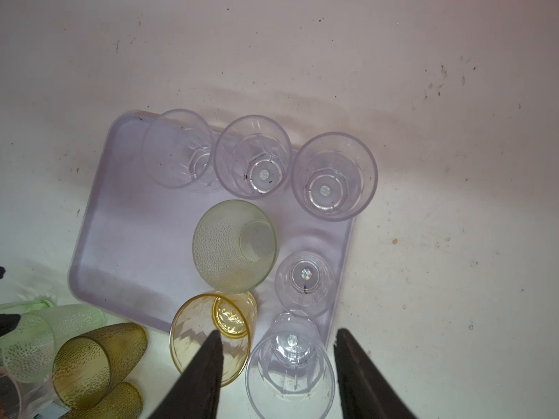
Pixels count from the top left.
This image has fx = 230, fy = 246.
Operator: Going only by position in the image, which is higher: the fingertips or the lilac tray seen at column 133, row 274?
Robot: the lilac tray seen at column 133, row 274
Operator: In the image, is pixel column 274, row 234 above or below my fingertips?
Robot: above
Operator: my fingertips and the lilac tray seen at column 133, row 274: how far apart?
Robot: 323mm
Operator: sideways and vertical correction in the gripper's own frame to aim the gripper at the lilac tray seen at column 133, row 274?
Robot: left by 202mm, down by 146mm
